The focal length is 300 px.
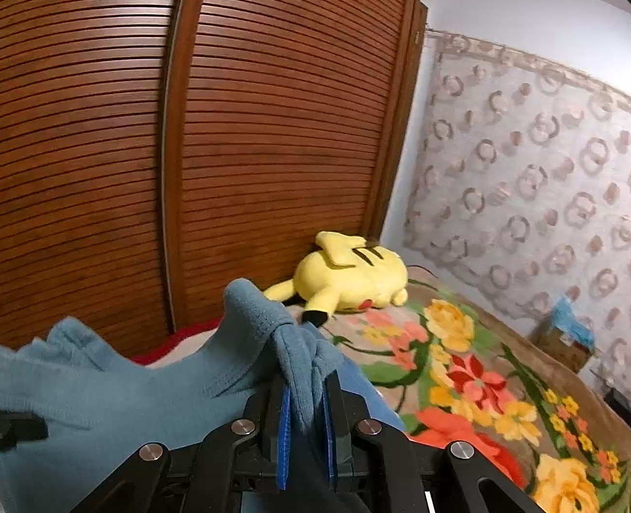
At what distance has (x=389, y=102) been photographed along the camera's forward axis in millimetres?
1035

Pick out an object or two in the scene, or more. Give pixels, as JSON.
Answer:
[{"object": "bedroom bed", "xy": [478, 374]}]

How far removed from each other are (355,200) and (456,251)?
2.809 ft

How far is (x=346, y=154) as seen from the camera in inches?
40.00

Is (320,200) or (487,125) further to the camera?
(487,125)

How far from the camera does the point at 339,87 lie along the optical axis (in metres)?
0.865

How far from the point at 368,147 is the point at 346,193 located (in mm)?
193

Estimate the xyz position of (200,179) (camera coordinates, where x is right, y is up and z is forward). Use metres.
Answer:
(-0.276, 0.193, 0.709)

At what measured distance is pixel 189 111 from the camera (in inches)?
24.07

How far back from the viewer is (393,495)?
49mm

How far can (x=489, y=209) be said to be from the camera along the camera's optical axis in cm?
146.3

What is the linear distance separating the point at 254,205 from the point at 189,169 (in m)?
0.227

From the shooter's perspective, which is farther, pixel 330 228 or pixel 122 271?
pixel 330 228

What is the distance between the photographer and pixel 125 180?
595 millimetres

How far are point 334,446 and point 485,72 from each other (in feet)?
6.078

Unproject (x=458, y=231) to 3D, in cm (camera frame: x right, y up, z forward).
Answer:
(81.3, 16.0, 163.9)

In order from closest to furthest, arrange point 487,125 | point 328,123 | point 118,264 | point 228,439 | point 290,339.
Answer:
point 228,439
point 290,339
point 118,264
point 328,123
point 487,125

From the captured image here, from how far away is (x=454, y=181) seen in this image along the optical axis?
1.597m
